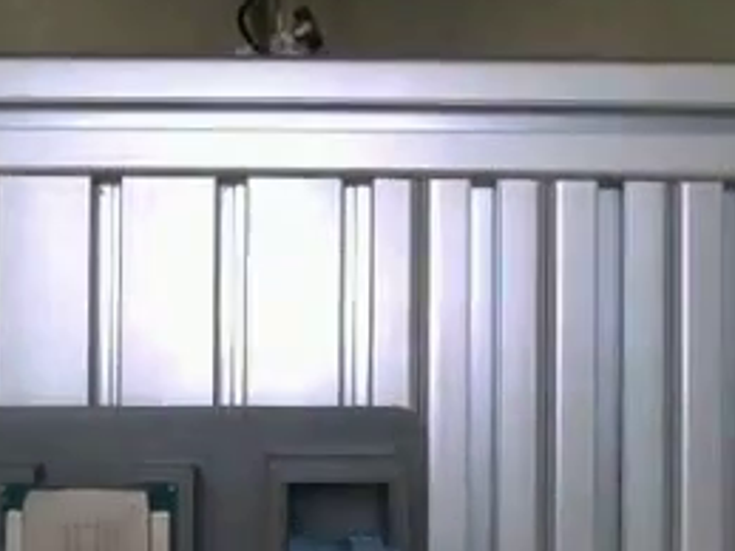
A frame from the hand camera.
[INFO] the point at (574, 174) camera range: 36 cm
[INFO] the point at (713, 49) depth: 124 cm
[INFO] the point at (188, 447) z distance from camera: 34 cm
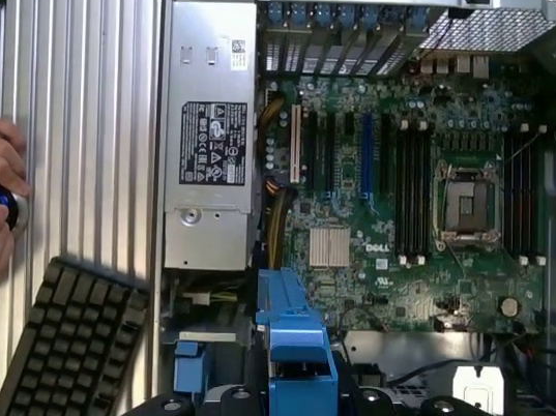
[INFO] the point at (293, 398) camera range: 10 cm
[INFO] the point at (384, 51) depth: 40 cm
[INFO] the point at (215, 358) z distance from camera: 37 cm
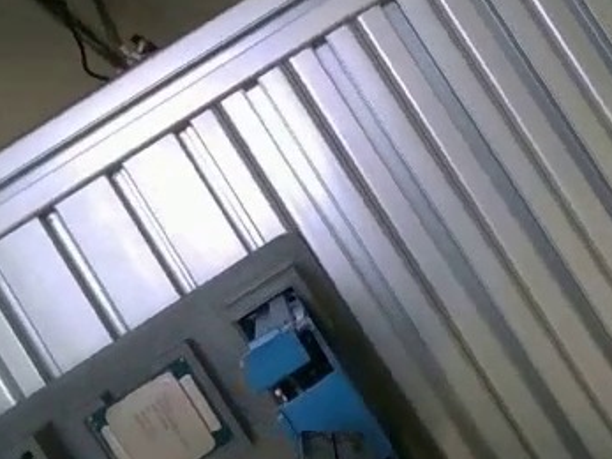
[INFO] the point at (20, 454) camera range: 31 cm
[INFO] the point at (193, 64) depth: 34 cm
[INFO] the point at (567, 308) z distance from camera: 35 cm
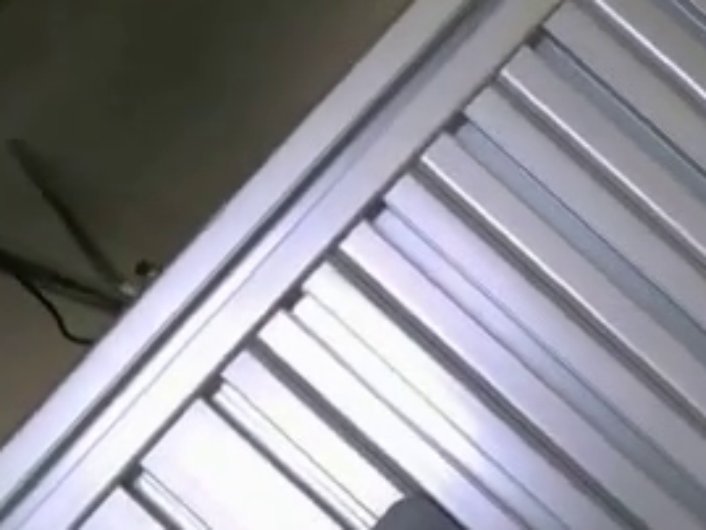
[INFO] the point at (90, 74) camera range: 128 cm
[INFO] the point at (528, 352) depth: 34 cm
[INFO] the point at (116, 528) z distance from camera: 34 cm
